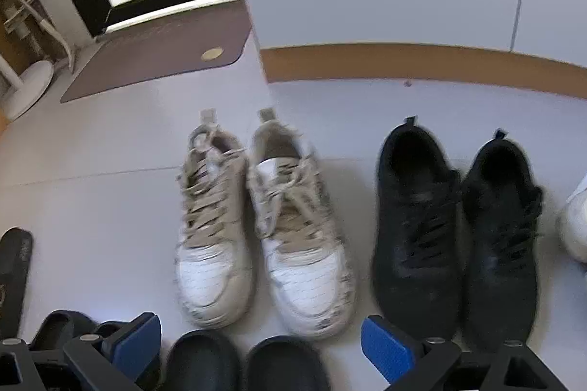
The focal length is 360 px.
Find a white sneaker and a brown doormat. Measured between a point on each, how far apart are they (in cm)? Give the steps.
White sneaker: pixel (309, 270), depth ≈ 39.4 cm
Brown doormat: pixel (210, 36), depth ≈ 87.7 cm
Gap in the image plane ≈ 61.2 cm
Depth gap = 87.7 - 39.4 = 48.3 cm
Distance = sqrt(gap in the image plane^2 + depth gap^2) = sqrt(61.2^2 + 48.3^2) = 78.0 cm
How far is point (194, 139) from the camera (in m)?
0.486
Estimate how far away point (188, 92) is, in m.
0.745
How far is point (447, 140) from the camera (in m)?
0.528
